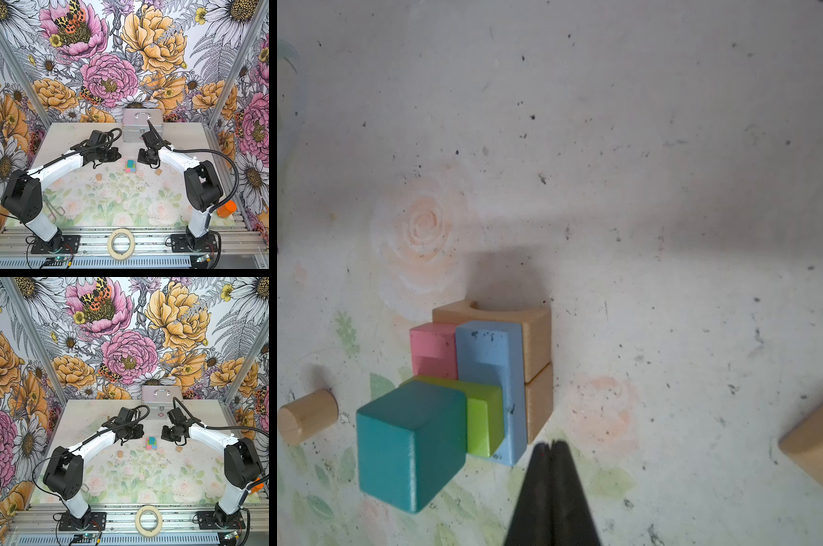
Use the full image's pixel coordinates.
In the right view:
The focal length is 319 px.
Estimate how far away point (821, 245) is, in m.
0.13
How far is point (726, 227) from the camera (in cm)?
14.3
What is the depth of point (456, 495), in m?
0.22
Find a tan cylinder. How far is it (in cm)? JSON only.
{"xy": [306, 417], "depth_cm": 24.2}
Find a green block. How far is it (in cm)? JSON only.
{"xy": [486, 422], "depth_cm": 13.4}
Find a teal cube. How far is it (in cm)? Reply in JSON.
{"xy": [411, 442], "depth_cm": 10.9}
